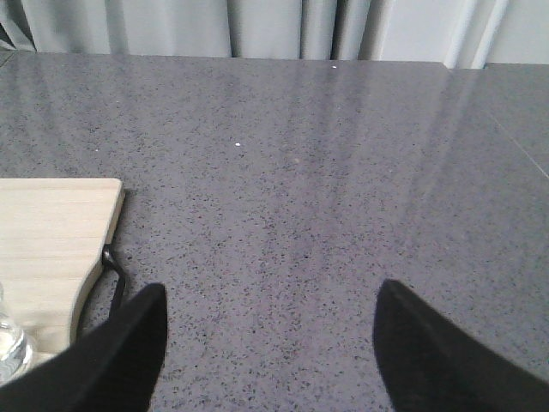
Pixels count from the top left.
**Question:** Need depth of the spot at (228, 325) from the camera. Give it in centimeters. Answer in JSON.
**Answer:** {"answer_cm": 30.6}

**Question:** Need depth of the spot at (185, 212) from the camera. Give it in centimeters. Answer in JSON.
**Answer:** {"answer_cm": 39.5}

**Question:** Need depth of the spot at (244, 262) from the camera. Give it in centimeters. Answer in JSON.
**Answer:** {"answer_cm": 35.3}

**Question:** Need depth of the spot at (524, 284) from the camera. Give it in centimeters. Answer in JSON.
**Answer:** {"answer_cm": 35.7}

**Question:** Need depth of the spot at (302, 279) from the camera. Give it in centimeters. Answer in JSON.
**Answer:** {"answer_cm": 34.4}

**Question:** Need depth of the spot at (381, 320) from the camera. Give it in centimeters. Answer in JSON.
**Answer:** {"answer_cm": 11.1}

